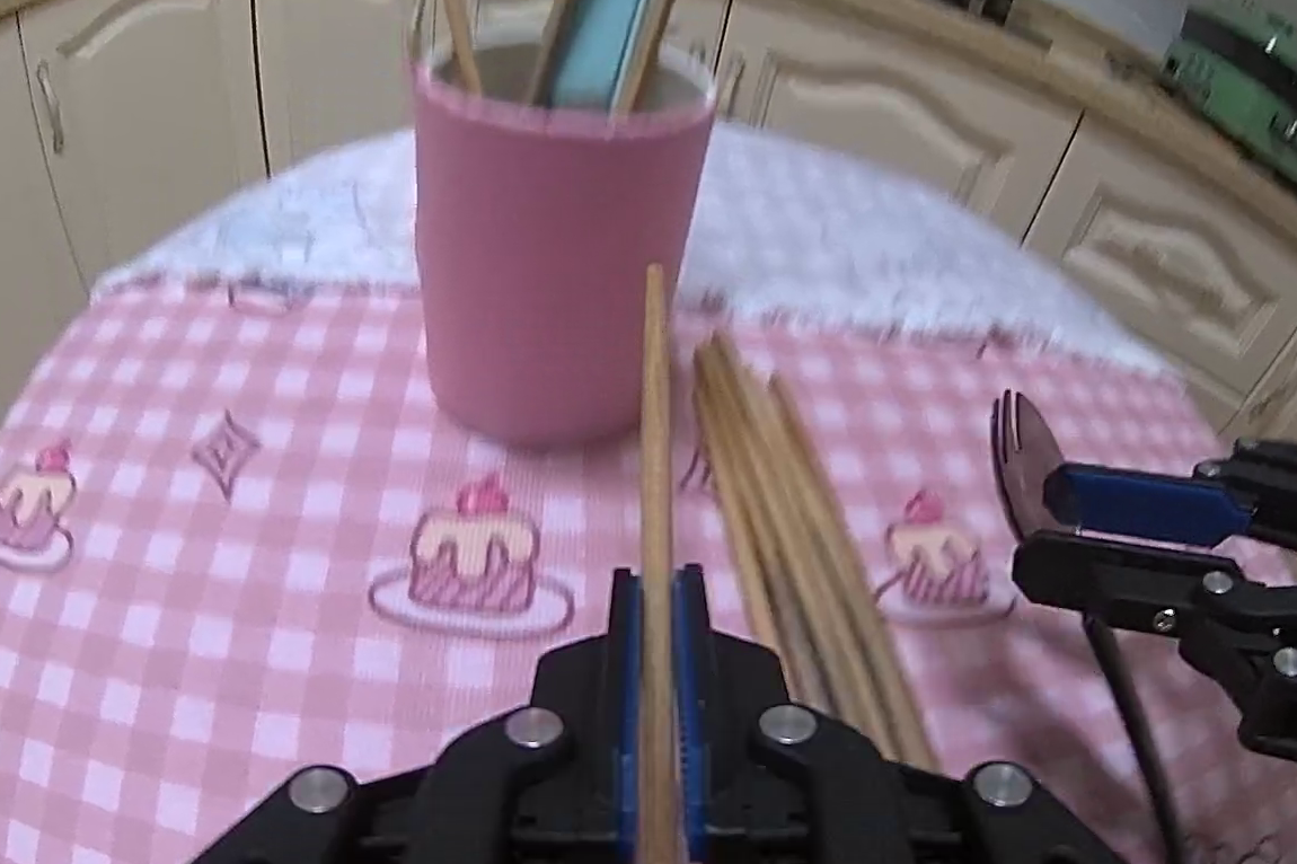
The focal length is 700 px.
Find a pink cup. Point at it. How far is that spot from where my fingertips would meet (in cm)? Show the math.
Where the fingertips would meet: at (649, 596), depth ≈ 13.1 cm
Pink cup: at (546, 212), depth ≈ 15.7 cm
Ahead = object depth − fingertip depth = 15.7 − 13.1 = 2.6 cm
Right of the fingertips ≈ -2.4 cm
Down from the fingertips ≈ -8.2 cm
Total distance = √(ahead² + right² + down²) = √(2.6² + (-2.4)² + (-8.2)²) = 8.9 cm
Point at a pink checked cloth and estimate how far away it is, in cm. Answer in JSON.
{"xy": [214, 574], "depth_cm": 16.4}
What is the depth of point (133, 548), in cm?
16.2
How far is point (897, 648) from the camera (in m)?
0.186
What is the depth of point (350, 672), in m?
0.156
